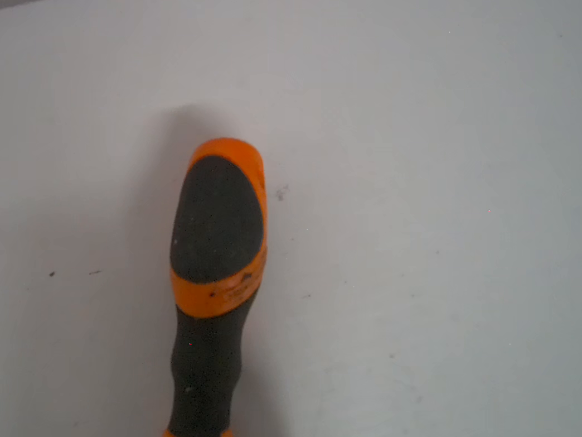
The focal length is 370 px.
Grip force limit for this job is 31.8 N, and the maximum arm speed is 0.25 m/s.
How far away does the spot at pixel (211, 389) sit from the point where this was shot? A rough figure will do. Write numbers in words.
ninety-one millimetres
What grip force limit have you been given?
31.8 N
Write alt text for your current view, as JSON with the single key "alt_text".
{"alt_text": "An orange and black tool handle on a pale, slightly marked surface."}
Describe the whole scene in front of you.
An orange and dark grey or black handle, apparently of a hand tool, lies on a plain pale surface and runs out of view at the bottom of the image. The surface has a few small dark specks and smudges, and there is a soft shadow around the handle. Nothing else stands out in view.
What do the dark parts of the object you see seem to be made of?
Rubber or soft plastic
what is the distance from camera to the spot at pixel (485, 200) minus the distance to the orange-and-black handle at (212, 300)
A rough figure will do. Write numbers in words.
fifty millimetres
